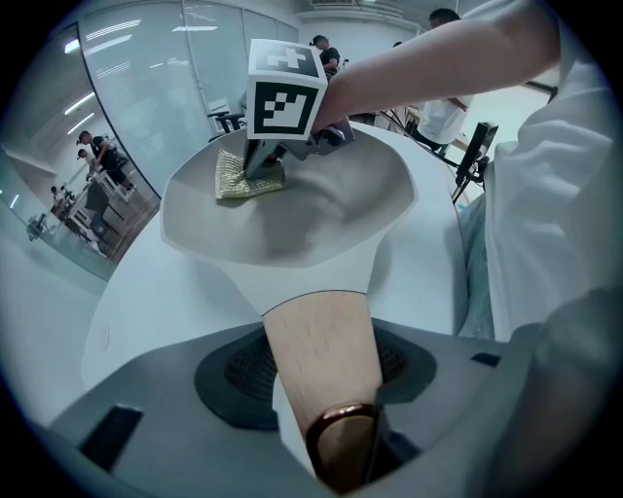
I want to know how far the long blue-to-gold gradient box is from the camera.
not in this picture

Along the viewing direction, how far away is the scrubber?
22.5 cm

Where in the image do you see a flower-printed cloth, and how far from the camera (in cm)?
not found

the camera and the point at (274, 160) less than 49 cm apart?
yes

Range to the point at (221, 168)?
20.6 cm

